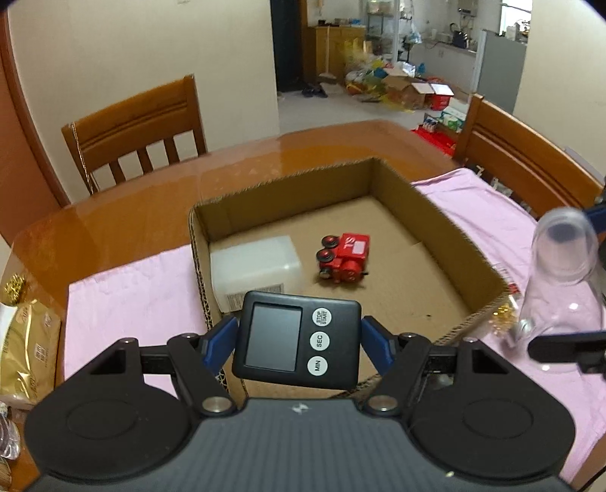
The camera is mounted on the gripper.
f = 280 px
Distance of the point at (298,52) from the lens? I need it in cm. ~313.4 centimetres
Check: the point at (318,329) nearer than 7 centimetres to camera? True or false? False
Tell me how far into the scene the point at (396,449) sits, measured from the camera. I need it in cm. ~4.4 centimetres
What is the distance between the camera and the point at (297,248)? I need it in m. ~0.330 metres
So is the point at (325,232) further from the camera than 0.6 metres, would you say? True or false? False
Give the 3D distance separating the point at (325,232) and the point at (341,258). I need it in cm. ~7.7 centimetres
